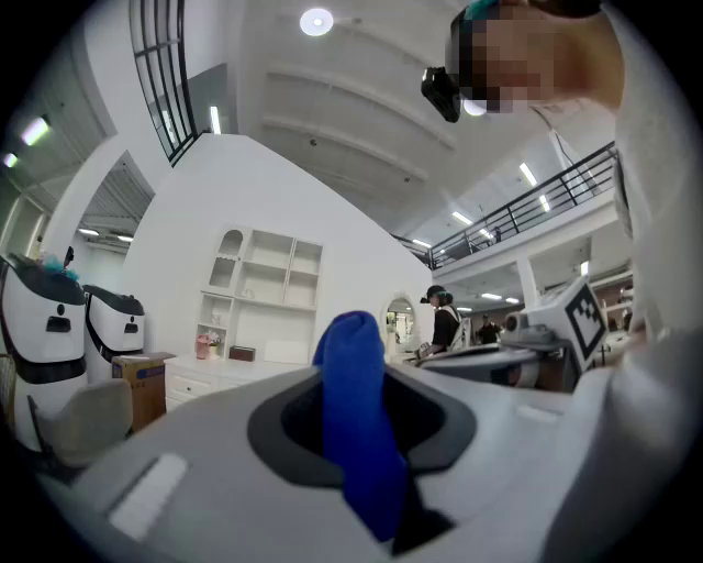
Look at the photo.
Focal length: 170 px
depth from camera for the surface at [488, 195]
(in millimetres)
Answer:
4157 millimetres
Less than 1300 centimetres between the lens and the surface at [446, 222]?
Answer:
Yes
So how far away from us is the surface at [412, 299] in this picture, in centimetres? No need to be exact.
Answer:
211 centimetres
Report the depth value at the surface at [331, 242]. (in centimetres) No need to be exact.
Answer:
190 centimetres
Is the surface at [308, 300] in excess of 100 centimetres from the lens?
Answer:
Yes
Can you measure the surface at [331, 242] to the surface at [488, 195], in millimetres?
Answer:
5613 millimetres
